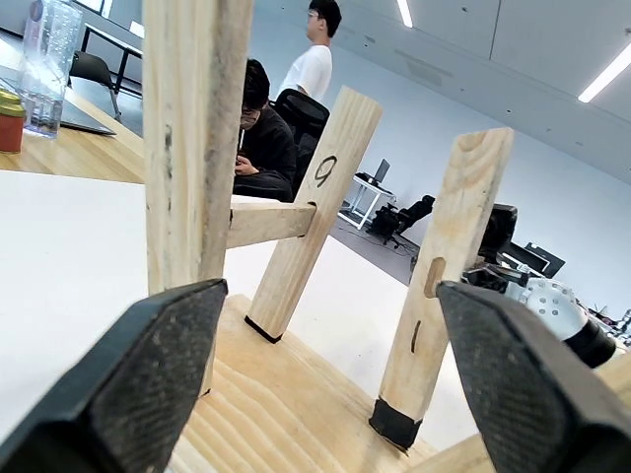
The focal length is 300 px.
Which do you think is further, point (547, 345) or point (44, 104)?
point (44, 104)

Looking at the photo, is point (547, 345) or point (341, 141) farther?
point (341, 141)

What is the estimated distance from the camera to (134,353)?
0.06 meters

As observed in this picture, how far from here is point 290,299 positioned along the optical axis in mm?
262

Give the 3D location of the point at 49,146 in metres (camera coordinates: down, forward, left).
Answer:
(-0.178, 0.464, 0.429)

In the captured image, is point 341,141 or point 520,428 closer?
point 520,428

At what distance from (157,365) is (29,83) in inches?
26.72

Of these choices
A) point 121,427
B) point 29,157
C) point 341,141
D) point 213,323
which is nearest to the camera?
point 121,427

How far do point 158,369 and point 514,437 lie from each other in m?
0.07

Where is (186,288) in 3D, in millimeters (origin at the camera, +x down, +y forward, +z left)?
(8, 82, 38)

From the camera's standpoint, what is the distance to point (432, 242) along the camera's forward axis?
21.9 centimetres

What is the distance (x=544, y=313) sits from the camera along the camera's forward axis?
1.005 ft

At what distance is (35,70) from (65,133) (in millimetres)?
101

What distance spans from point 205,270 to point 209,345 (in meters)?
0.04

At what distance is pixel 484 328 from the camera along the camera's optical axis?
0.234 feet

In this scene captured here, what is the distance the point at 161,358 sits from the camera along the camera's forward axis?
0.06 meters

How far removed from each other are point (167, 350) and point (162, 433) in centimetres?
1.8

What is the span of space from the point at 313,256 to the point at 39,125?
56.6cm

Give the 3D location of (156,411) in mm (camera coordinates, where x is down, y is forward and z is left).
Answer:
(31, 62, 35)

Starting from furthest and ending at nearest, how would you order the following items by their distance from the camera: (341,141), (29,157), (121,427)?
(29,157) > (341,141) > (121,427)

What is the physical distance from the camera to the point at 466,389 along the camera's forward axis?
82 millimetres

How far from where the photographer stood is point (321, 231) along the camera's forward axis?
239mm

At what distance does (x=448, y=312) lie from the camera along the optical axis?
0.300 ft
